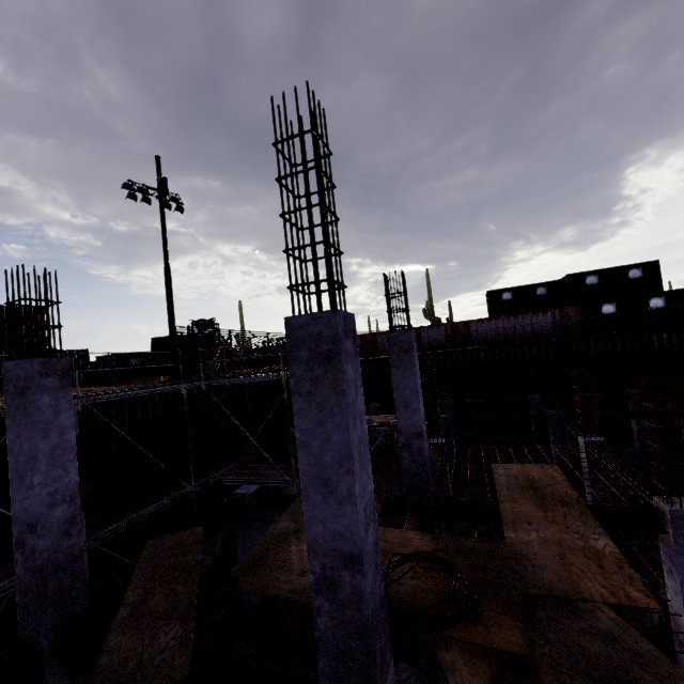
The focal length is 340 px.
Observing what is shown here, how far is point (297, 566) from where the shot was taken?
6020mm

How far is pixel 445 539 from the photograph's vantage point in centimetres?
639

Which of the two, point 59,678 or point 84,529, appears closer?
point 59,678

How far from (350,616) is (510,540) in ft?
13.8

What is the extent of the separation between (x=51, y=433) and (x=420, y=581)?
6.17 metres

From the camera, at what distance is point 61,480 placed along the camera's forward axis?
5.37 m

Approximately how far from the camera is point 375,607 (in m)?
3.50

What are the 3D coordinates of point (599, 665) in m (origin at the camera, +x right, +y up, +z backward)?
(2.81, -3.53, -3.73)

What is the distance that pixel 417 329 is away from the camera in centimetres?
2989

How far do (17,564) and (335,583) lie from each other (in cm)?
521

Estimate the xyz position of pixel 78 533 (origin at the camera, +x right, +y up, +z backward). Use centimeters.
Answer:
(-424, -309, -551)

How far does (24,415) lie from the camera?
16.8ft

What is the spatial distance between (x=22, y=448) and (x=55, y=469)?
54cm

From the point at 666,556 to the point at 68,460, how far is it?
11.2 metres

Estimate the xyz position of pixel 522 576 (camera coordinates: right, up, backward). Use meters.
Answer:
(2.75, -3.59, -5.23)

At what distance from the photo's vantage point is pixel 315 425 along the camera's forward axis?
3.51 meters

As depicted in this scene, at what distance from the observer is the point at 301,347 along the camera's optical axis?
11.7 ft

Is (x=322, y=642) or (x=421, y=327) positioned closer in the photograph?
(x=322, y=642)

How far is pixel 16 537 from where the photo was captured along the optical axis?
517cm

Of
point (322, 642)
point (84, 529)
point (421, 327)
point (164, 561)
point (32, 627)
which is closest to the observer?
point (322, 642)

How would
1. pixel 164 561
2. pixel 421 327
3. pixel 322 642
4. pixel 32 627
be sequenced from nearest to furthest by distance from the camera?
pixel 322 642 → pixel 32 627 → pixel 164 561 → pixel 421 327

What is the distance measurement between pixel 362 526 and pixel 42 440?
16.7ft
